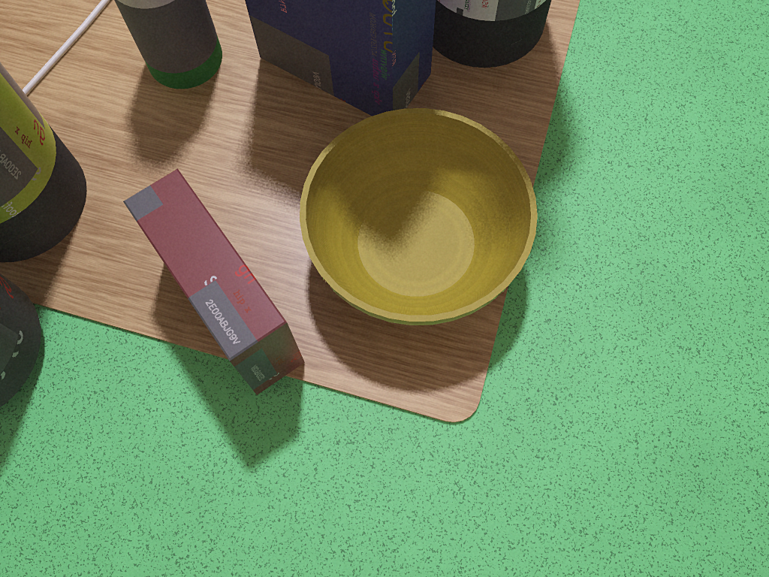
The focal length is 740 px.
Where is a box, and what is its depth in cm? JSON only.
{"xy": [216, 281], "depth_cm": 32.0}
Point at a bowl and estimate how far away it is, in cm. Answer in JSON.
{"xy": [418, 215], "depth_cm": 39.8}
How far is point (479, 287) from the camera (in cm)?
37.1
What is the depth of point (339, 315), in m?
0.38
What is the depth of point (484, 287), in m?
0.37
